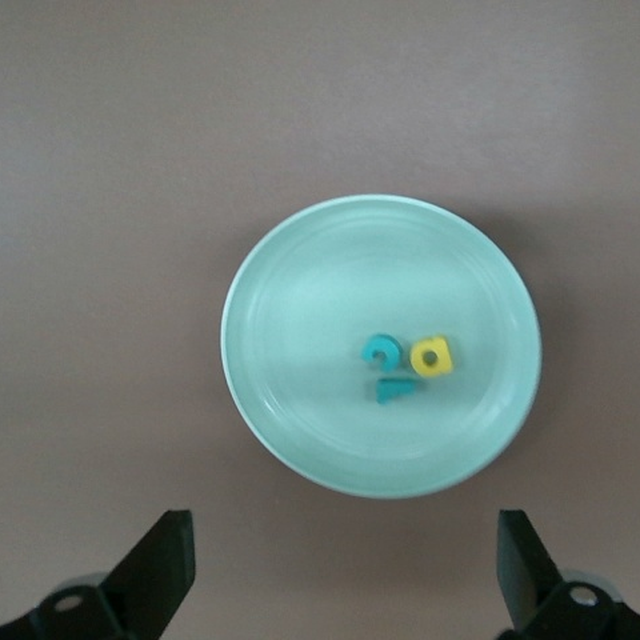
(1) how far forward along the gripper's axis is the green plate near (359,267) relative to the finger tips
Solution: ~17.0 centimeters
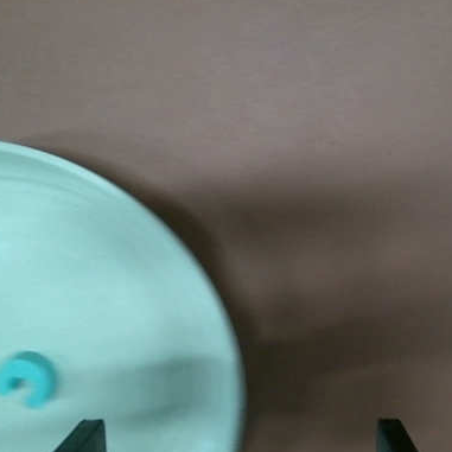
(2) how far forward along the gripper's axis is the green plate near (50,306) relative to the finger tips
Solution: ~3.4 centimeters
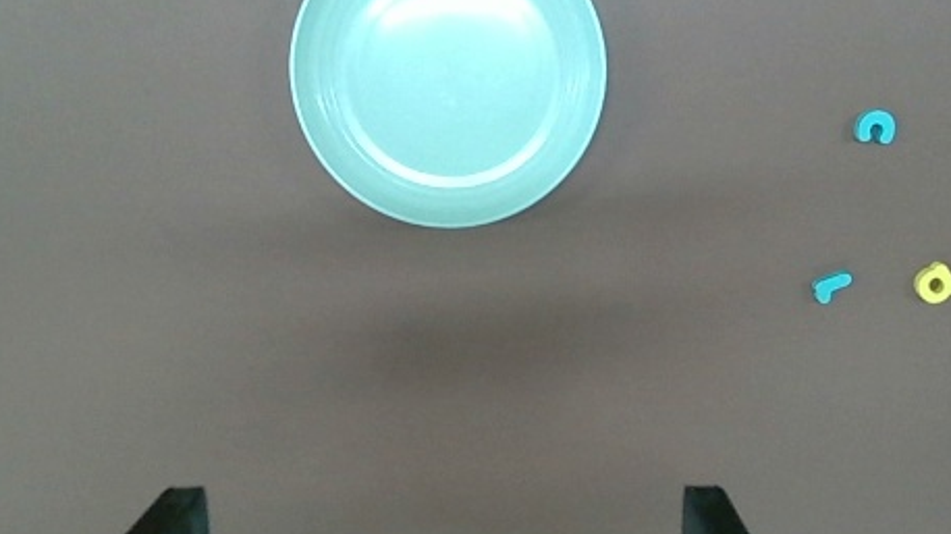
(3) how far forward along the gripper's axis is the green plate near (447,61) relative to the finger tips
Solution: ~36.9 centimeters
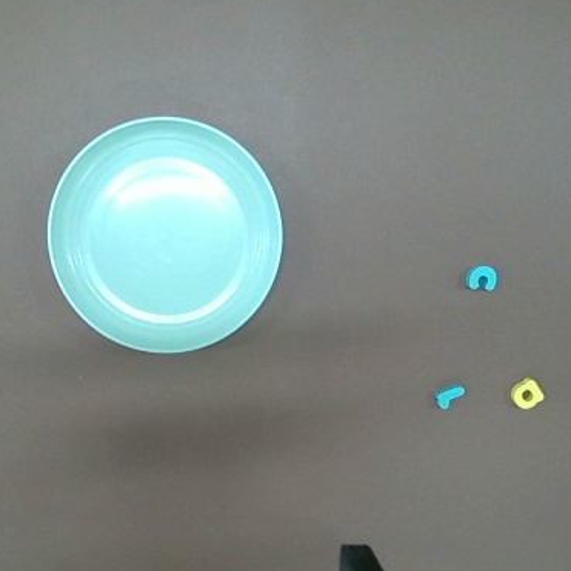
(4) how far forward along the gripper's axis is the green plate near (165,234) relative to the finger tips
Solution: ~36.9 centimeters
